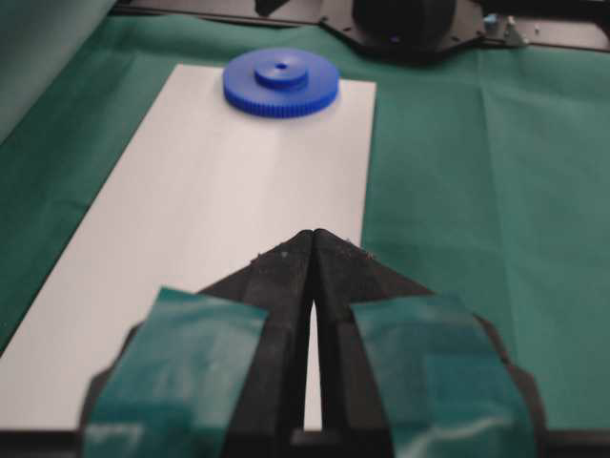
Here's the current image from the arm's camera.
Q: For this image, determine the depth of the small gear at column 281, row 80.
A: Its depth is about 0.568 m.
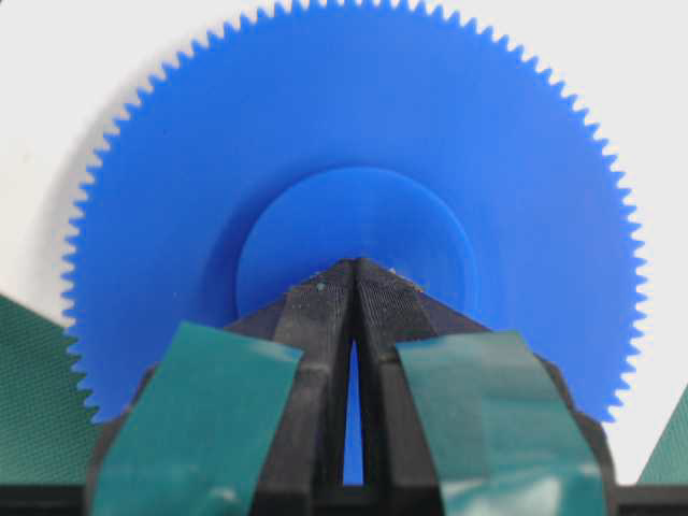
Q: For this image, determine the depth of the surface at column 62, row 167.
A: Its depth is about 0.175 m.
